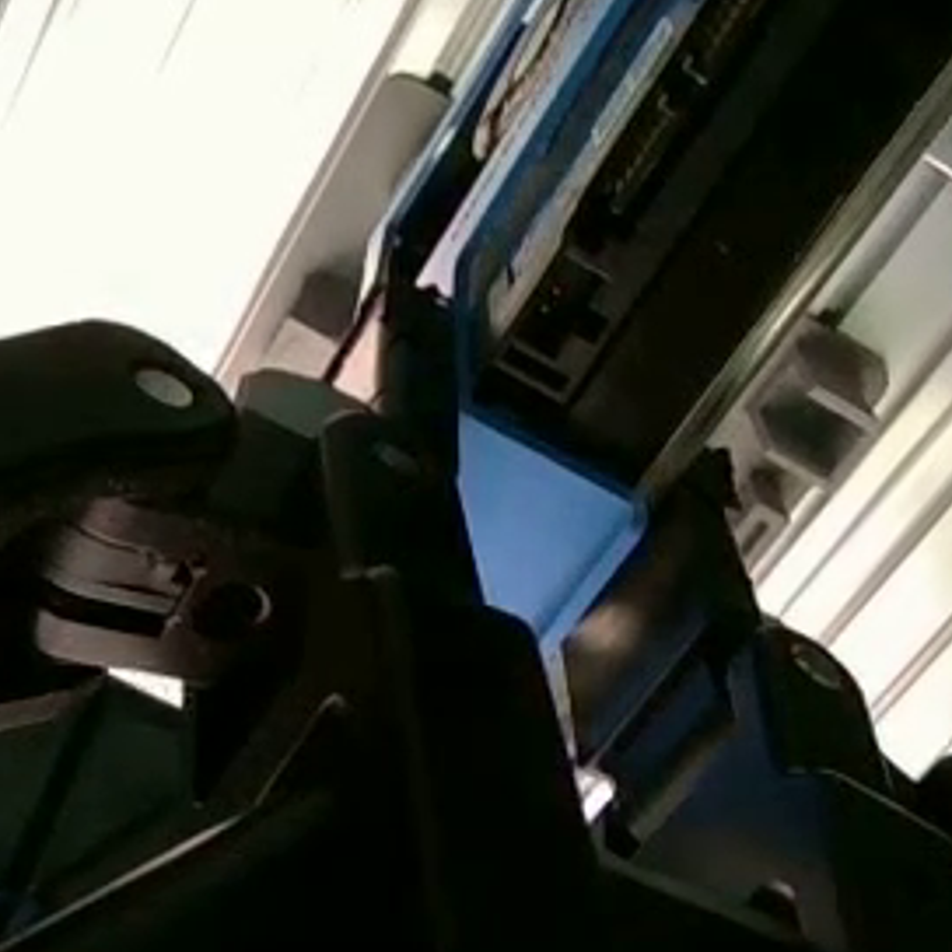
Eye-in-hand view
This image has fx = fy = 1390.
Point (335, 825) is 40.8 cm above the work surface.
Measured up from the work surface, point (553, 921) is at 41.7 cm.
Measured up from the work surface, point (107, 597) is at 38.2 cm.
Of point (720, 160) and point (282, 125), point (720, 160) is higher.
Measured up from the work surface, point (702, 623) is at 36.4 cm.
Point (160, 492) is 38.0 cm above the work surface.
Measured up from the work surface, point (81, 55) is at 0.0 cm.
